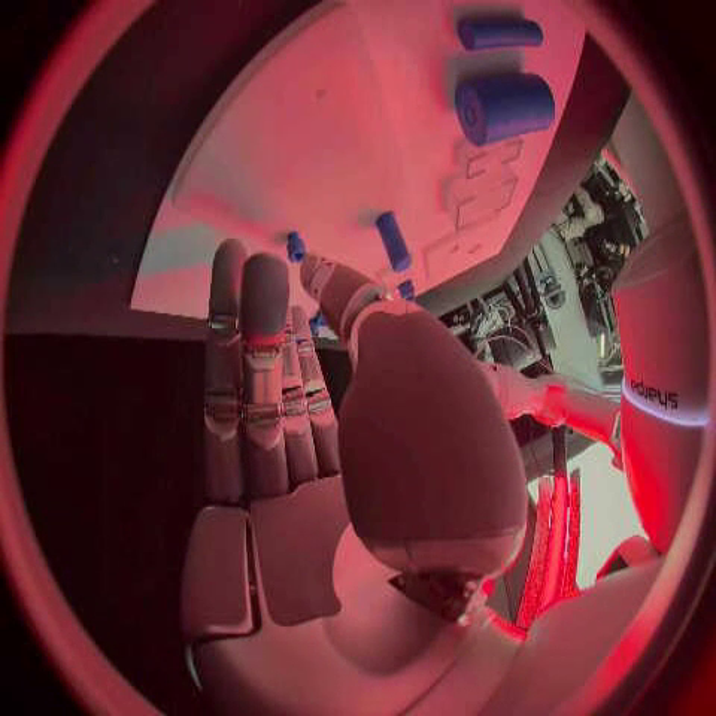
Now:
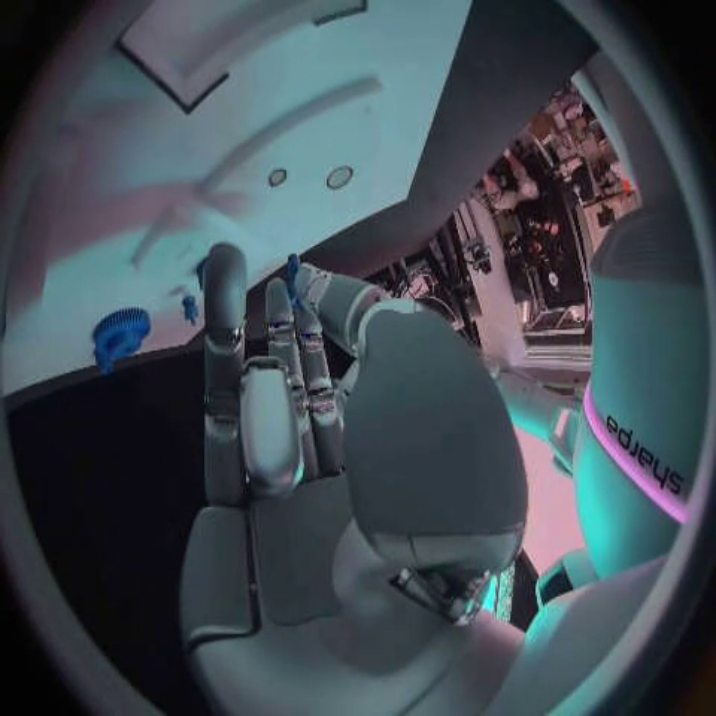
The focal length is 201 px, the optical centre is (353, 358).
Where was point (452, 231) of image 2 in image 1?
[525, 265]
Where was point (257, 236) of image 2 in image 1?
[426, 272]
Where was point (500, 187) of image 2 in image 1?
[567, 215]
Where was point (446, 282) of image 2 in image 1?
[523, 313]
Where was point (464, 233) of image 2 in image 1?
[537, 266]
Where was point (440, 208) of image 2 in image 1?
[518, 254]
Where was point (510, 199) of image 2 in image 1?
[578, 226]
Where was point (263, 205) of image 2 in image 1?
[439, 258]
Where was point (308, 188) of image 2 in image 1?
[458, 251]
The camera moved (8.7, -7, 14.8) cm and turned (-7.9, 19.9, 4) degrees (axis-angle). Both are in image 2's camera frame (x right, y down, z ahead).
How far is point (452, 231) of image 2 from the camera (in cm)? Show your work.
Match in image 1: (525, 265)
Lens distortion: too large to triangulate
Depth ~ 52.4 cm
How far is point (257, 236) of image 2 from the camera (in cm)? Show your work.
Match in image 1: (426, 272)
Lens distortion: too large to triangulate
Depth ~ 15.3 cm
